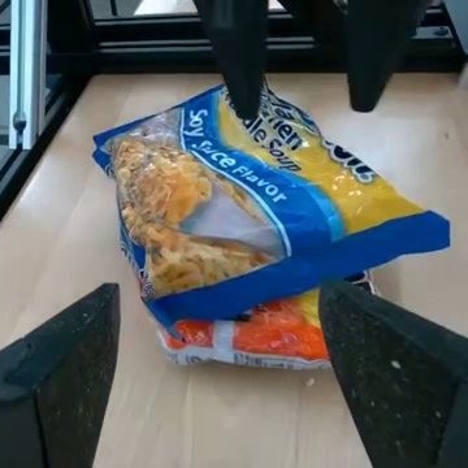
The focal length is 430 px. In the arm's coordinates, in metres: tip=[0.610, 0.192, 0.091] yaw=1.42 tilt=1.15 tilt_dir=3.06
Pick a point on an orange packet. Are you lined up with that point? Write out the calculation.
Orange packet: pixel (255, 341)
Spot straight below the gripper: (233, 429)
Error right in the picture ~ 0.012 m
Error up in the picture ~ 0.017 m
Picture right, in the arm's axes = (cos(yaw), sin(yaw)) = (cos(1.42), sin(1.42)) = (0.150, 0.989)
Picture up, in the arm's axes = (-sin(yaw), cos(yaw)) = (-0.989, 0.150)
Move = error right * picture right + error up * picture up = 0.012 * (0.150, 0.989) + 0.017 * (-0.989, 0.150) = (-0.015, 0.014) m
Goal = tip + move = (0.610, 0.192) + (-0.015, 0.014) = (0.595, 0.206) m
Length of the move = sqrt((-0.015)**2 + 0.014**2) = 0.021 m
Lined up (within 0.02 m)? 0.021 >= 0.02, so no
